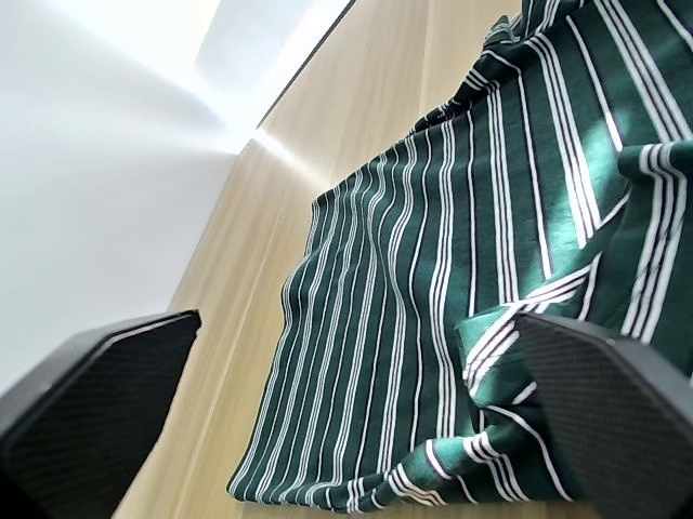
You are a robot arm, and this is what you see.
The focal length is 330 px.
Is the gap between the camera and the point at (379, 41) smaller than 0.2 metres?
nope
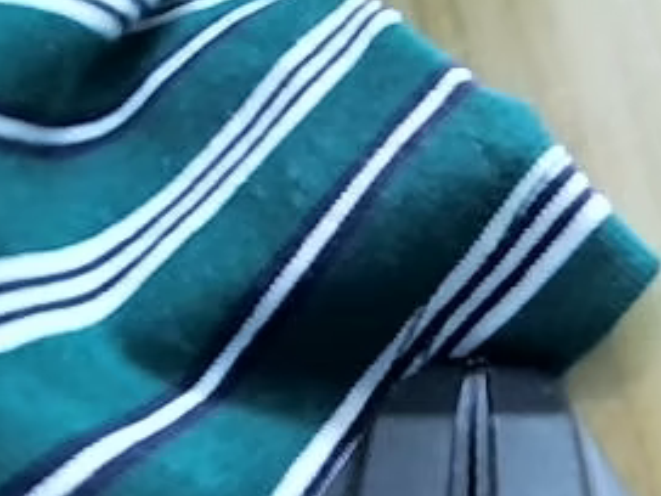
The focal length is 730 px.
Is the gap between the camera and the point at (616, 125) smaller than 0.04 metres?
nope
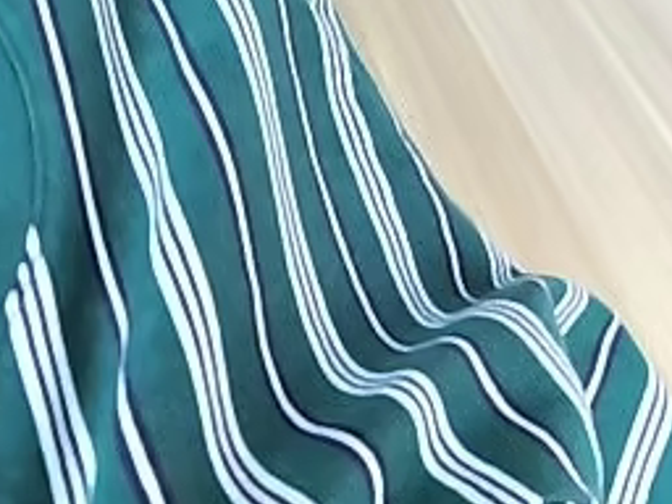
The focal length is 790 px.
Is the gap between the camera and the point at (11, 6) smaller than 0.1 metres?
nope
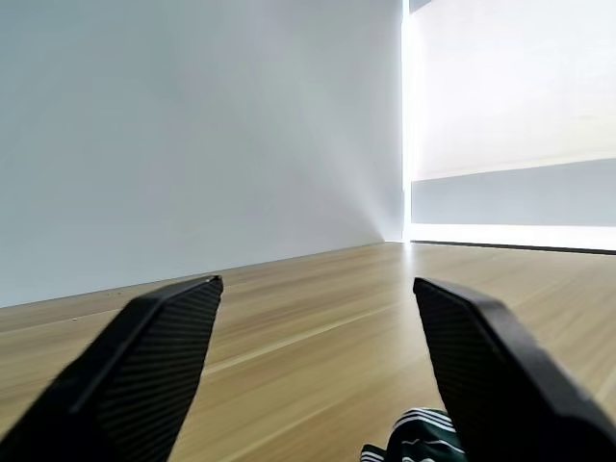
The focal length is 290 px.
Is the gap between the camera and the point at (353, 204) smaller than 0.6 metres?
nope
